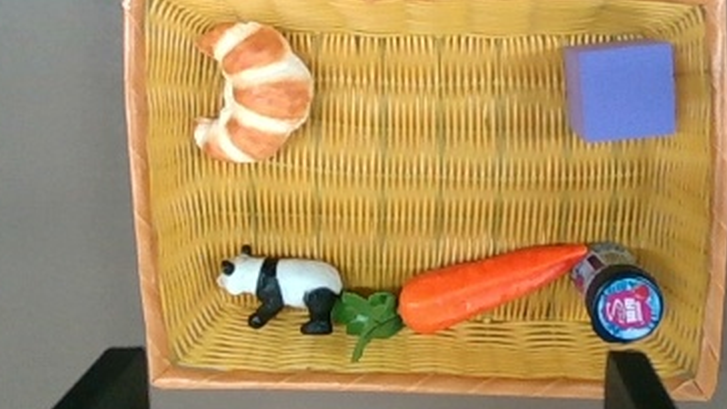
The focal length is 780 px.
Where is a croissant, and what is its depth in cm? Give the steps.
Position in the image: (265, 75)
Edge pixels: (252, 161), (255, 23)
Span in pixels = sqrt((255 - 252)^2 + (161 - 23)^2) = 138 px
Real span ≈ 9.5 cm
Depth = focal length * real span / span in pixels = 780 * 9.5 / 138 = 53.7 cm
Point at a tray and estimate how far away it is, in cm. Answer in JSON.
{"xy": [439, 155], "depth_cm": 57.5}
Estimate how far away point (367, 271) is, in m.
0.586
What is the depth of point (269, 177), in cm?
57.8
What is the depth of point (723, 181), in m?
0.510
